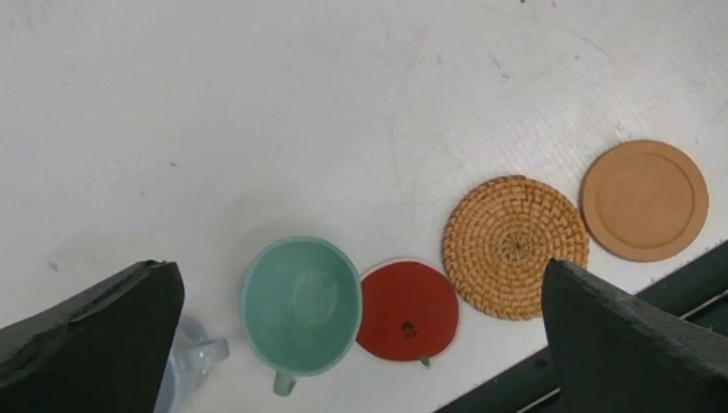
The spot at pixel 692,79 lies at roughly 469 mm from the camera.
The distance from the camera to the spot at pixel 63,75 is 533 mm.
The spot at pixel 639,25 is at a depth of 474 mm.
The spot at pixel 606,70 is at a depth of 477 mm.
